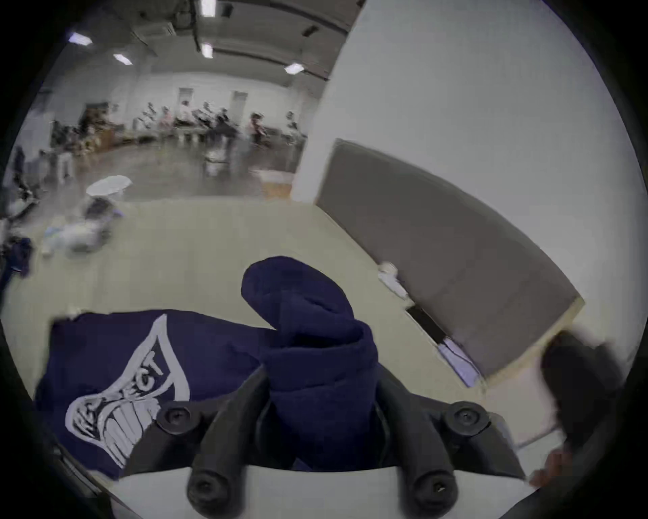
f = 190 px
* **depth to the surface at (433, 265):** 50 cm
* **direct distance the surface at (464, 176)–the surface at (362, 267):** 44 cm
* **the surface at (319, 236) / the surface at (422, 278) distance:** 40 cm
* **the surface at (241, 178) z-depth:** 257 cm
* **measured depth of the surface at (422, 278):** 53 cm
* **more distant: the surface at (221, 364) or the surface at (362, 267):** The surface at (362, 267)
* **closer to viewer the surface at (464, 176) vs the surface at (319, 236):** The surface at (464, 176)
